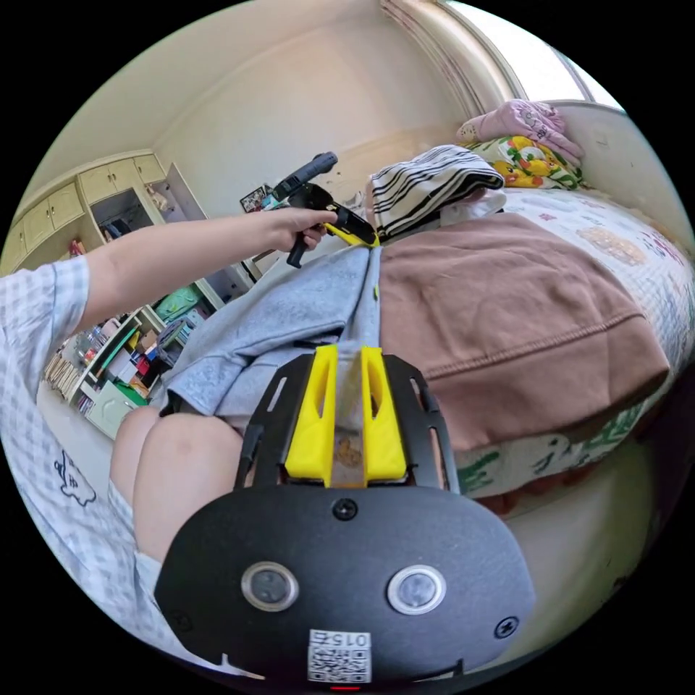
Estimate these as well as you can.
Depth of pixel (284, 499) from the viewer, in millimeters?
Roughly 47 mm.
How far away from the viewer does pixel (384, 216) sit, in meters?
Roughly 0.562 m.
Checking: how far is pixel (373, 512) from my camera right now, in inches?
Roughly 1.8 in.
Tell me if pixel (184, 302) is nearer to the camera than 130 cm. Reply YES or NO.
NO.
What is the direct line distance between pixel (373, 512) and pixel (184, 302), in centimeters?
Roughly 404.1 cm.
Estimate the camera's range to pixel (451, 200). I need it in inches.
Roughly 16.2 in.
